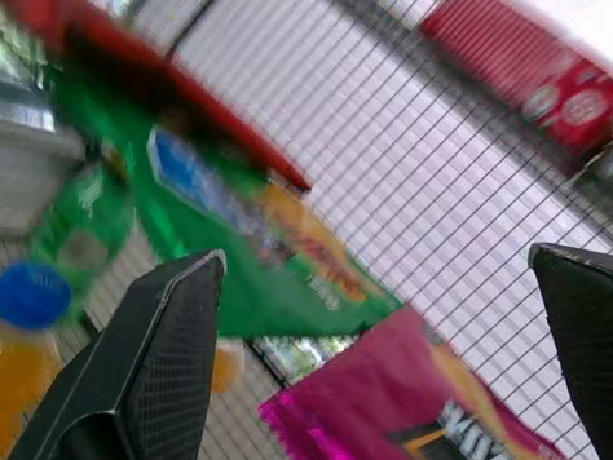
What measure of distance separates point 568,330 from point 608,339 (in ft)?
0.047

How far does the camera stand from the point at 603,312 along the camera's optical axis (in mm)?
76

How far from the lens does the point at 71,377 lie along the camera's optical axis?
0.212ft

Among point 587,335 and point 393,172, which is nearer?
point 587,335

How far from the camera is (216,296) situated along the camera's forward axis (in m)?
0.104

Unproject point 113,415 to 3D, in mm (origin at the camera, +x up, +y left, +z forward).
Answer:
(-21, 22, 58)

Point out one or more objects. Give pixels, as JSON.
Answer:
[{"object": "pink bag", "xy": [437, 449]}]

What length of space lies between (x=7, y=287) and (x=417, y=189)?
25.88 inches

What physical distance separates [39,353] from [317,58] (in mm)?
721

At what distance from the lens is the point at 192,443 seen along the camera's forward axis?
0.270 feet

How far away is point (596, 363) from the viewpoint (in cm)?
7.8

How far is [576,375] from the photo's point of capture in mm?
86

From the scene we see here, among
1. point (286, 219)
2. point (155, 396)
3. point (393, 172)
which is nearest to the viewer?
point (155, 396)

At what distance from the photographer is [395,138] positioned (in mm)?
798

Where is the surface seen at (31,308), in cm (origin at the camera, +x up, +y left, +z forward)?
(-3.0, 10.5, 19.6)

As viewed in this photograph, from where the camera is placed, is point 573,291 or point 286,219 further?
point 286,219

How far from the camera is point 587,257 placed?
0.279 ft

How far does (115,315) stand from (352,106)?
78.3cm
